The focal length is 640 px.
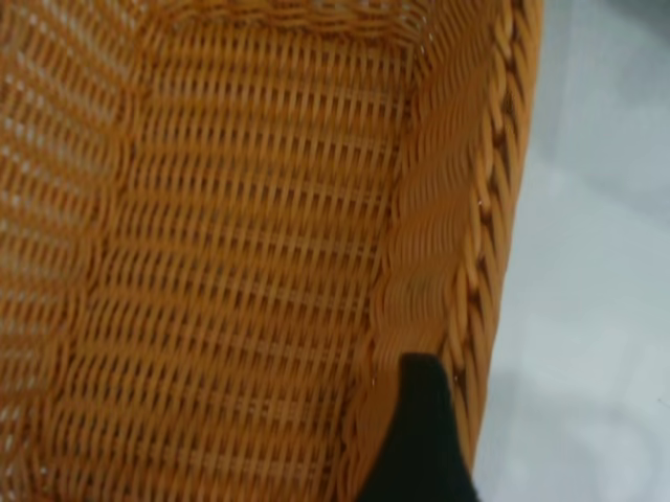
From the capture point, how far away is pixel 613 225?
27.0 centimetres

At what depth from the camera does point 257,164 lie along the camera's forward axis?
0.935 ft

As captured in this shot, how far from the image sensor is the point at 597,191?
0.900 ft

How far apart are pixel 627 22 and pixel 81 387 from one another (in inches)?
11.15

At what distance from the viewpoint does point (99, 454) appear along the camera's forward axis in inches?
10.27

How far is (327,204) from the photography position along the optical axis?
0.278m

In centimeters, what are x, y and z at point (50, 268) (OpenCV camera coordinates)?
(-11.8, 0.4, 26.2)

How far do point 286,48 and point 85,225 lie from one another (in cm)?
11.9

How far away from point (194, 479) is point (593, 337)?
0.169 metres

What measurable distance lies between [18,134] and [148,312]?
0.282 feet

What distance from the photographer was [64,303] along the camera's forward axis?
0.270 m

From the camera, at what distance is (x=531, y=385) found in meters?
0.260

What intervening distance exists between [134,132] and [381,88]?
113mm

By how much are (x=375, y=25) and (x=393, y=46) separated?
12 millimetres

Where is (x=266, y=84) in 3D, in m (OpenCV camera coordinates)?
(-0.034, -0.079, 0.292)

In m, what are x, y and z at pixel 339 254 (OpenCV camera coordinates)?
(-0.001, -0.001, 0.271)

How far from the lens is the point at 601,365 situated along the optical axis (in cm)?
25.8

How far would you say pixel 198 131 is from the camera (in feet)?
0.957
